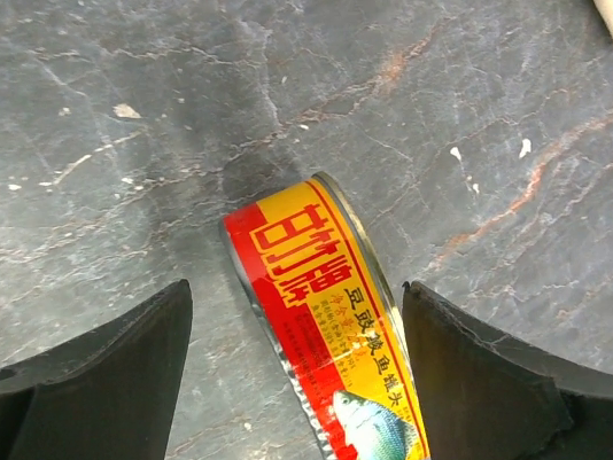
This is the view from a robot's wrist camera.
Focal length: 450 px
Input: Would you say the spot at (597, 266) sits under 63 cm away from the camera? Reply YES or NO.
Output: YES
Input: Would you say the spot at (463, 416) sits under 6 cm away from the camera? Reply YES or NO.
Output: NO
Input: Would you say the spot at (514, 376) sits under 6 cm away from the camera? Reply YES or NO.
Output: NO
